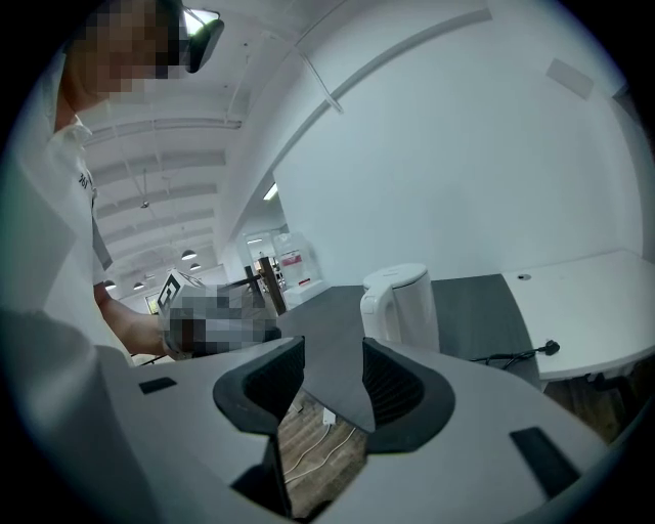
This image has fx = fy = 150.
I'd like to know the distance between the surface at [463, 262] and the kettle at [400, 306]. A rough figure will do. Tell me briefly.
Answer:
About 0.69 m apart.
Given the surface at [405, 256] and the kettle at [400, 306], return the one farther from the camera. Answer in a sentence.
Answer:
The surface at [405, 256] lies farther out.
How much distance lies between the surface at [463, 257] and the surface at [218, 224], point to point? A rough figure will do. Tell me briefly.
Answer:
approx 5.45 m
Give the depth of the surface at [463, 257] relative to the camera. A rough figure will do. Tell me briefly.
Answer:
Roughly 0.63 m from the viewpoint.
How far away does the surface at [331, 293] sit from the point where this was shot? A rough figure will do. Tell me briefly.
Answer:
About 1.17 m.
